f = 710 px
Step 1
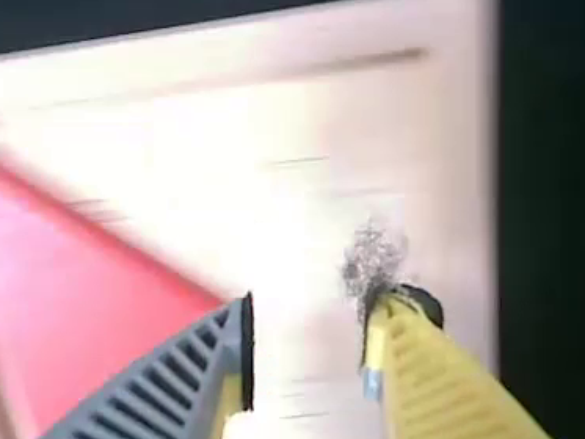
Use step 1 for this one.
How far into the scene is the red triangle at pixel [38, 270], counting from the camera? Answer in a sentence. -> The camera is 142 millimetres from the red triangle at pixel [38, 270].
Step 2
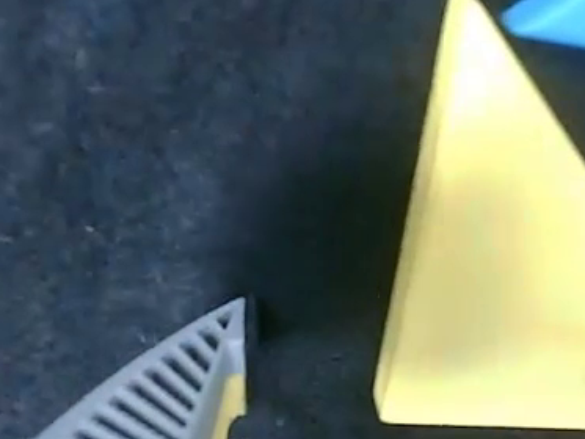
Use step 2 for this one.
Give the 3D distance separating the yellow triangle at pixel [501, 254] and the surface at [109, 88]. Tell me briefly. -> 64 millimetres or so.
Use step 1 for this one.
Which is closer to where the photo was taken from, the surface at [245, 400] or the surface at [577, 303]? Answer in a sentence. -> Pretty sure it's the surface at [245, 400].
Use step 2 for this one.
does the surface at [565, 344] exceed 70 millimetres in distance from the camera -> Yes
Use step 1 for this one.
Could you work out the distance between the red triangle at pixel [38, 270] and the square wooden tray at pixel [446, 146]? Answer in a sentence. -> It comes to 83 millimetres.
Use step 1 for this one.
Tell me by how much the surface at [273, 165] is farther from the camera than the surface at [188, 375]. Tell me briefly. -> Just about 30 millimetres.
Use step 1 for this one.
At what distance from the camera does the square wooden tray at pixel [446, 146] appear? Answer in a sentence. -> I'd estimate 134 millimetres.
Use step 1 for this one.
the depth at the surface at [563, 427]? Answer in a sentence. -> The depth is 165 millimetres.
